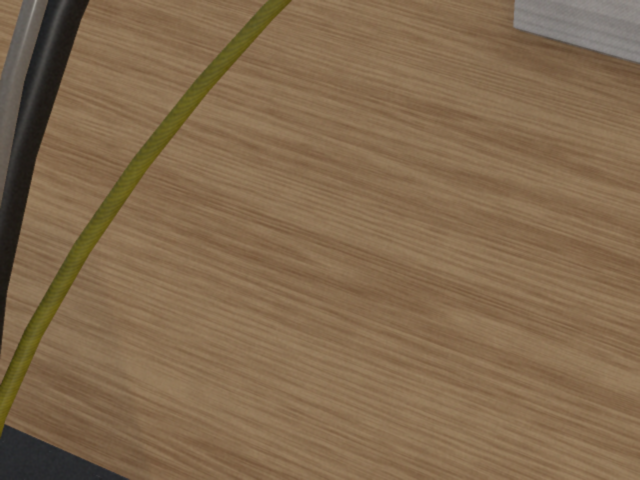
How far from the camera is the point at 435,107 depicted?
59.3 centimetres

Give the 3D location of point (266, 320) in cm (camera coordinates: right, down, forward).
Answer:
(-1.5, 2.3, 50.5)

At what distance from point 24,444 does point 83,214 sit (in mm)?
157

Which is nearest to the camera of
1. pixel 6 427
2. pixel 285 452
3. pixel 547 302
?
pixel 6 427

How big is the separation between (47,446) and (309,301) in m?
0.13

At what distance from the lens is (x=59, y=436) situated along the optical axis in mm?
468

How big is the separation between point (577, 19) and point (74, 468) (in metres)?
0.29

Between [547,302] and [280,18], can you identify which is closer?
[547,302]

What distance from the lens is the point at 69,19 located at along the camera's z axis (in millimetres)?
332

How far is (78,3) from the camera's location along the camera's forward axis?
33.1 cm

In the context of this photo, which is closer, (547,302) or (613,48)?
(547,302)

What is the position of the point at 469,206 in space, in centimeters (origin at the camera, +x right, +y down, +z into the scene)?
(4.5, -1.0, 54.8)

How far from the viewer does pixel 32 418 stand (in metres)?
0.47

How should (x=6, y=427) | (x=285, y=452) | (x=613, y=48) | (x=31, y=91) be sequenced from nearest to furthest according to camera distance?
1. (x=31, y=91)
2. (x=6, y=427)
3. (x=285, y=452)
4. (x=613, y=48)

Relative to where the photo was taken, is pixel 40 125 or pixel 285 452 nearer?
pixel 40 125

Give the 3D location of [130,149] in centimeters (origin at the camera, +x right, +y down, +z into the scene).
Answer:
(-6.1, -2.9, 57.5)

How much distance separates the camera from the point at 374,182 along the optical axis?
21.99 inches

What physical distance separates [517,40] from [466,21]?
0.85 inches

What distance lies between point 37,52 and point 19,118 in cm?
1.3

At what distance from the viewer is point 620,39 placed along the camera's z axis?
0.61 meters

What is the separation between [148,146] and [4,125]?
5.9 cm

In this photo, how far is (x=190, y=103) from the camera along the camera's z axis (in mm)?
370

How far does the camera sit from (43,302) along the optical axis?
35.3cm
